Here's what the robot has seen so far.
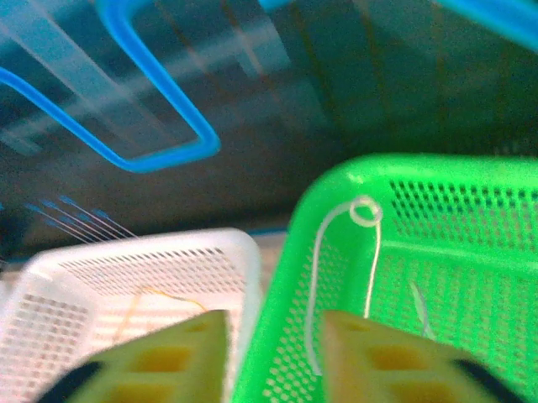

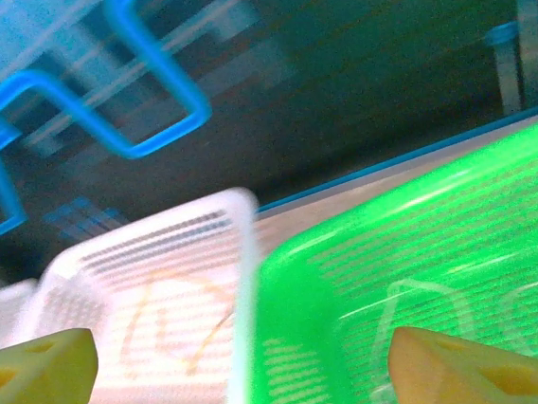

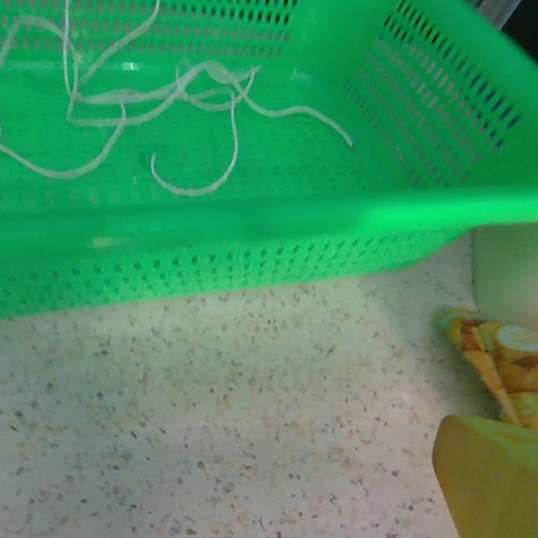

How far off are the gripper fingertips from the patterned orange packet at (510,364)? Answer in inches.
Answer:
around 6.9 inches
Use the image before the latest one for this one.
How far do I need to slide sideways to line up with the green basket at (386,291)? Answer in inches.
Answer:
5.1 inches right
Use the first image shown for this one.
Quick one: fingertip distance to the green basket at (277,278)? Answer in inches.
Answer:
around 6.2 inches
